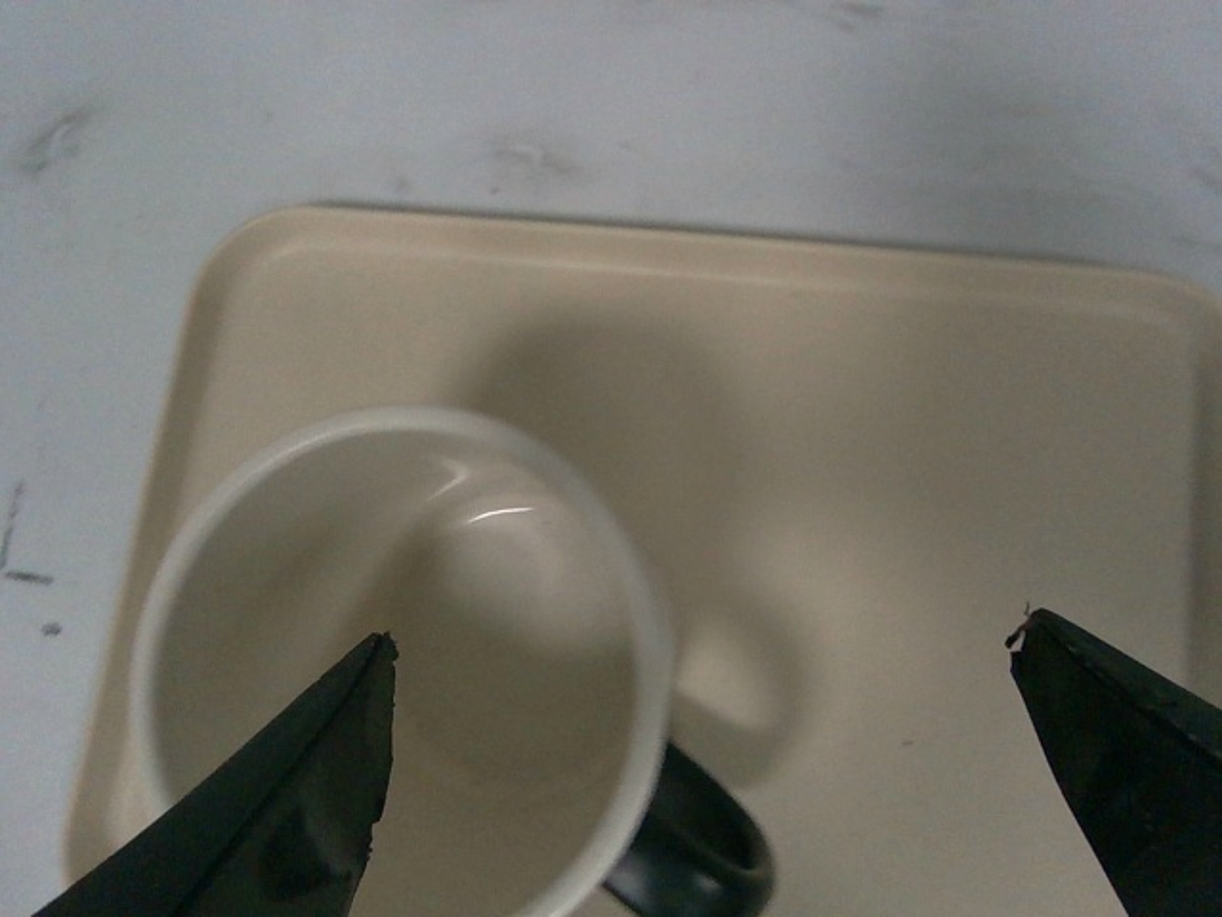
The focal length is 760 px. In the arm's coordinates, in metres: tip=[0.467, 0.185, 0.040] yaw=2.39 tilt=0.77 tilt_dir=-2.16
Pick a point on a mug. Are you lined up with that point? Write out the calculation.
Mug: pixel (430, 526)
Spot straight below the gripper: (698, 645)
Error right in the image ≈ -0.074 m
Error up in the image ≈ 0.031 m
Image right, in the arm's axes = (cos(yaw), sin(yaw)) = (cos(2.39), sin(2.39)) = (-0.731, 0.683)
Image up, in the arm's axes = (-sin(yaw), cos(yaw)) = (-0.683, -0.731)
Move = error right · image right + error up · image up = -0.074 · (-0.731, 0.683) + 0.031 · (-0.683, -0.731) = (0.033, -0.073) m
Target = tip + move = (0.467, 0.185) + (0.033, -0.073) = (0.500, 0.112) m
Distance to move = √(0.033² + (-0.073)²) = 0.080 m
Lined up (within 0.02 m)? 0.080 ≥ 0.02, so no
